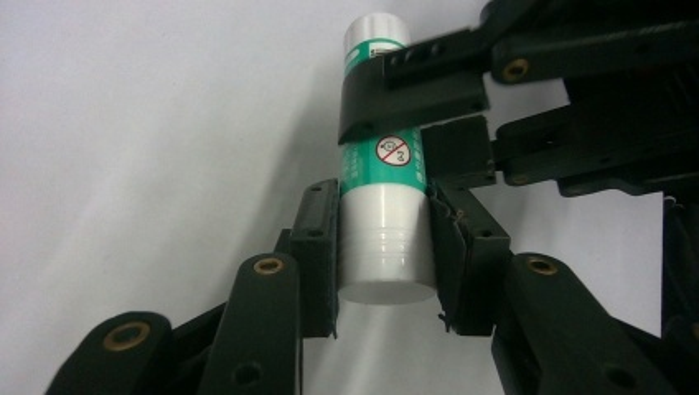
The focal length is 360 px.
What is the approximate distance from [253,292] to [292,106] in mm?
135

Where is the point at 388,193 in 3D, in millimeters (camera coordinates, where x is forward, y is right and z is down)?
(81, 9, -1)

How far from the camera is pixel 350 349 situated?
144 mm

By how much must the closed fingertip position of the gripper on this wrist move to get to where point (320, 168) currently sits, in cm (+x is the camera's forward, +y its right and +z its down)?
(5.6, -2.3, -2.1)

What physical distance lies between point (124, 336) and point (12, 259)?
128mm

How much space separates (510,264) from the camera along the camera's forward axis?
0.218 ft

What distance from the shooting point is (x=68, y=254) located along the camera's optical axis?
143 mm

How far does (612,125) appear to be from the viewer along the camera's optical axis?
10.7cm

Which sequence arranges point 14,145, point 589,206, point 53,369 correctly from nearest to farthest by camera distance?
point 53,369
point 14,145
point 589,206

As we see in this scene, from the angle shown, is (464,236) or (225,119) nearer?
(464,236)

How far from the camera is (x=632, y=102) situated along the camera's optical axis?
10.6 cm

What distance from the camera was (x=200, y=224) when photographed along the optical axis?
15.4 cm

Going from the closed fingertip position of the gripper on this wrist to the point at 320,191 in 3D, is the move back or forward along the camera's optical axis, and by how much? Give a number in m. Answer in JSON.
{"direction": "back", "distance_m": 0.027}

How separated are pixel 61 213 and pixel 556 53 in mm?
185

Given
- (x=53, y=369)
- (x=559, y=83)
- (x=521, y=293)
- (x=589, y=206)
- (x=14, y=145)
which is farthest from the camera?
(x=559, y=83)

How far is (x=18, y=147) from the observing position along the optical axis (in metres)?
0.155

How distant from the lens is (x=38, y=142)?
6.19 inches

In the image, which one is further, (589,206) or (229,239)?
(589,206)

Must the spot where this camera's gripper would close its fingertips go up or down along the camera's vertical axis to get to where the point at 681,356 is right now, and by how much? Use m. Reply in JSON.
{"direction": "down", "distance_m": 0.019}

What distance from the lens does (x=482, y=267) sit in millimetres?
68

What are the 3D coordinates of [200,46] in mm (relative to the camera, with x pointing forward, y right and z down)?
(185, -78, -79)

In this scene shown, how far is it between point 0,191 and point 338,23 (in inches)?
6.99

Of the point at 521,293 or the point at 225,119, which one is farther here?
the point at 225,119

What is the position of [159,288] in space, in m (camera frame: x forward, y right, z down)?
(0.143, -0.076, 0.037)

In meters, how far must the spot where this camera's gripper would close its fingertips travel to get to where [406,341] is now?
0.064

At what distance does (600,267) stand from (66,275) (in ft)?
0.769

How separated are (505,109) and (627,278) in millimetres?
103
